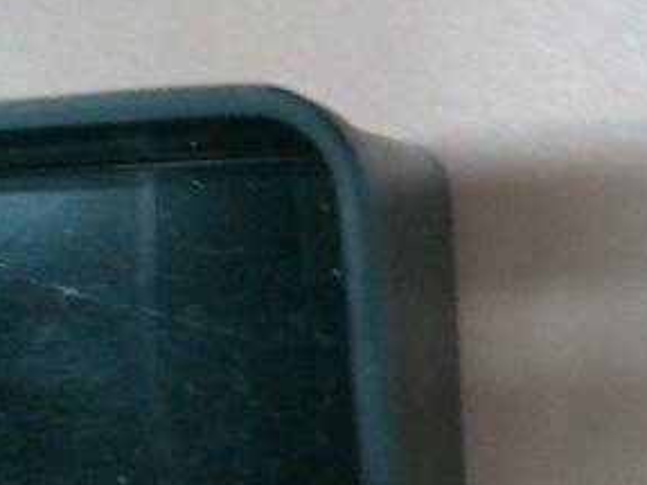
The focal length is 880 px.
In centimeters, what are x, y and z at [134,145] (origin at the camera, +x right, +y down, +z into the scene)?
(-4.0, -2.0, 20.3)

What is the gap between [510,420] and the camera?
0.684ft

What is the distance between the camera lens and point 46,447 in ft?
0.802

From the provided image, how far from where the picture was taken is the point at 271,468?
0.732ft

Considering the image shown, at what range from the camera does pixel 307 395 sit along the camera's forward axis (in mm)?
217

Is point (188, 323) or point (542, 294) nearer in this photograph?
point (542, 294)

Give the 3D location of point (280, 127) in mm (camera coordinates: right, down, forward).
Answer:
(-6, -18, 145)

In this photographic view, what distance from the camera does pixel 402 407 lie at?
13.4cm

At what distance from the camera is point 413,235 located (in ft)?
0.507

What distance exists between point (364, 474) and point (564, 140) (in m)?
0.103

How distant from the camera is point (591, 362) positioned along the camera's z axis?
0.200 m

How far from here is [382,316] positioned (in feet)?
0.409

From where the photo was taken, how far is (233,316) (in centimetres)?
22.1

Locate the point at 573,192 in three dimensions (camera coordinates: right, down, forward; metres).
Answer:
(0.057, -0.012, 0.197)

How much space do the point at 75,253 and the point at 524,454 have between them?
0.124m

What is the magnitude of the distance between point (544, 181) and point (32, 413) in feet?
0.488

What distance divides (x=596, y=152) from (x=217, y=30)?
9.4 cm

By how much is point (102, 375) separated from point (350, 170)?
0.137m

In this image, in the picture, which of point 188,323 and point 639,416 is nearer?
point 639,416

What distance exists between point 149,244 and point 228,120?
9.3 cm
